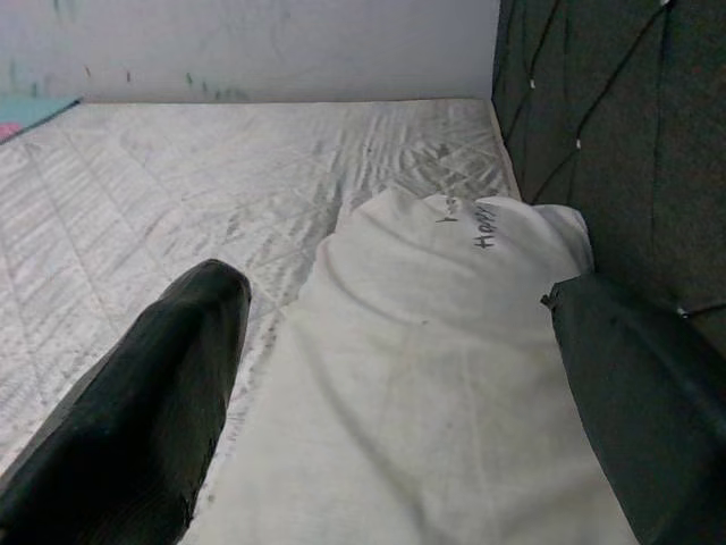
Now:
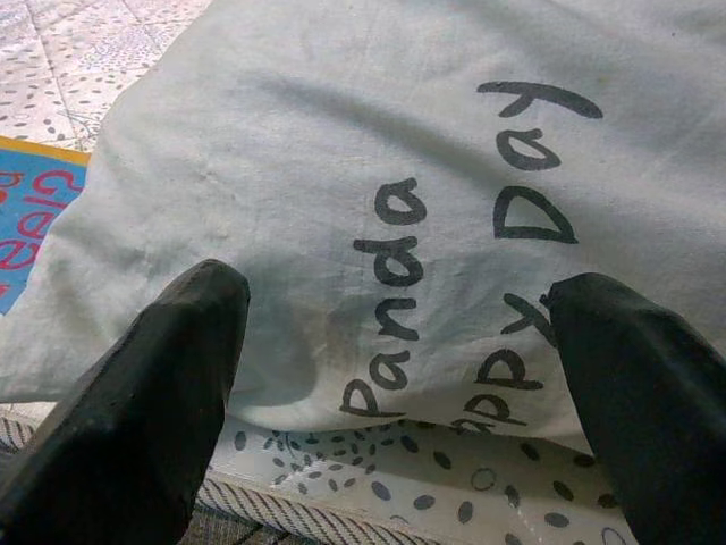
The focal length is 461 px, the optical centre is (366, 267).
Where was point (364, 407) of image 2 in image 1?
out of view
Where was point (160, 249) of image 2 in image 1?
out of view
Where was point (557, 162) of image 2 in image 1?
out of view
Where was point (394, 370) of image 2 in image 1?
out of view
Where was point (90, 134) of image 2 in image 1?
out of view
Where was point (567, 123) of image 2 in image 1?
out of view
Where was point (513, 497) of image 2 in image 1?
out of view
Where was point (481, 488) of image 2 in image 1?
out of view
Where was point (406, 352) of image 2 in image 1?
out of view
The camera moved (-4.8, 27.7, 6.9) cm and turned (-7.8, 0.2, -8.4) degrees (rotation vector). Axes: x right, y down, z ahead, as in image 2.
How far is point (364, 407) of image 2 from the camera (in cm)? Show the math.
In image 1: out of view, so can't triangulate
Depth ≈ 16.8 cm
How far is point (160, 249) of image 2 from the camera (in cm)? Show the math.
In image 1: out of view, so can't triangulate
Depth ≈ 16.8 cm
